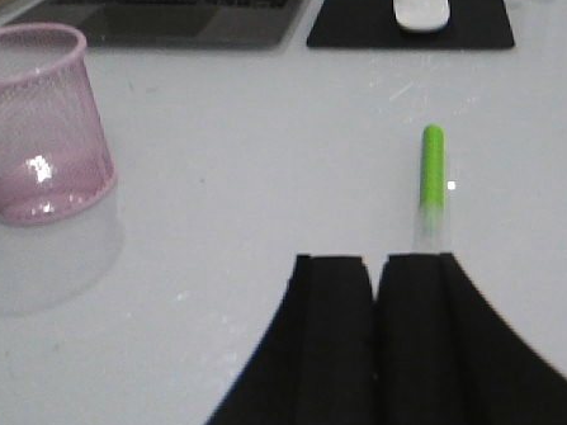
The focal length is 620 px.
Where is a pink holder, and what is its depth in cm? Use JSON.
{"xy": [34, 142], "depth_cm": 37.6}
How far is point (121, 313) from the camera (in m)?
0.332
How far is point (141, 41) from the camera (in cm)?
63.4
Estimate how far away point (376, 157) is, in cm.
45.2
